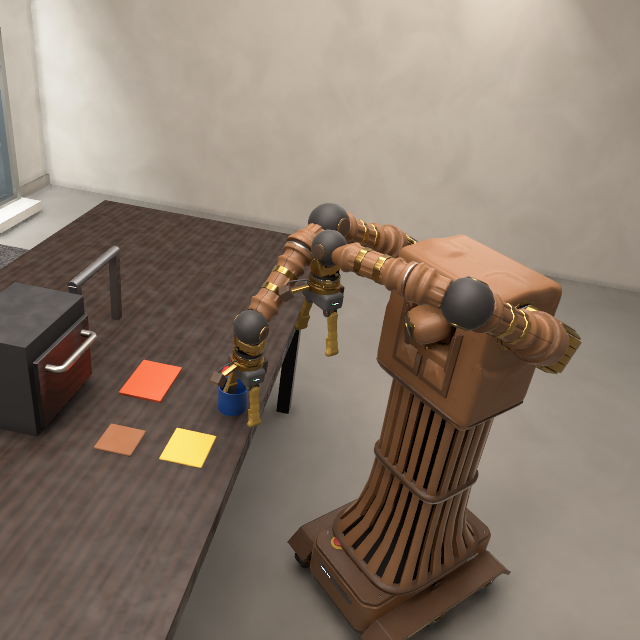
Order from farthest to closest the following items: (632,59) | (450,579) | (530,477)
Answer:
(632,59) > (530,477) > (450,579)

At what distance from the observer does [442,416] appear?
4.849ft

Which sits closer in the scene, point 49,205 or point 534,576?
point 534,576

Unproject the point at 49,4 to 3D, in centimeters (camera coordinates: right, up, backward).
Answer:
(-176.9, 206.3, -399.7)

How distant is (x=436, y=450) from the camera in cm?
158.2

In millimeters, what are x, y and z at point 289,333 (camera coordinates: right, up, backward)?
(-86, -38, -1725)

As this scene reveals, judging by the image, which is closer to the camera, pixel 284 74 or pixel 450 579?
pixel 450 579

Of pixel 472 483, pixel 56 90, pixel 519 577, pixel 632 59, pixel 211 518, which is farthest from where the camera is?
pixel 56 90

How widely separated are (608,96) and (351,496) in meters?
2.979

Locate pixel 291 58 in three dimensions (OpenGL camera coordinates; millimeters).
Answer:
(-183, 1675, -3916)

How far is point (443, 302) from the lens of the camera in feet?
3.513

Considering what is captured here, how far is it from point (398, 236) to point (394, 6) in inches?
107.86

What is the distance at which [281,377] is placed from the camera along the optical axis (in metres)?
2.554

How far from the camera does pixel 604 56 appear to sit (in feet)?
11.903

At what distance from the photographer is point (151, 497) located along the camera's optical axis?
115.4cm

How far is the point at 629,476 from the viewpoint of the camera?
2.579 meters

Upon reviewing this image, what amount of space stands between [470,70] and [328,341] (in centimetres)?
311.0

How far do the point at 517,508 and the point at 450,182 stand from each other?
2.441 metres

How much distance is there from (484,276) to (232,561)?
4.082 feet

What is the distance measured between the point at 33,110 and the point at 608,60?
377.1 centimetres

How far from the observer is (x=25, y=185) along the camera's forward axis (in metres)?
4.317

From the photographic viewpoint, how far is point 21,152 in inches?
166.40

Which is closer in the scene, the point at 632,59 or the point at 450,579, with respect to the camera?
the point at 450,579
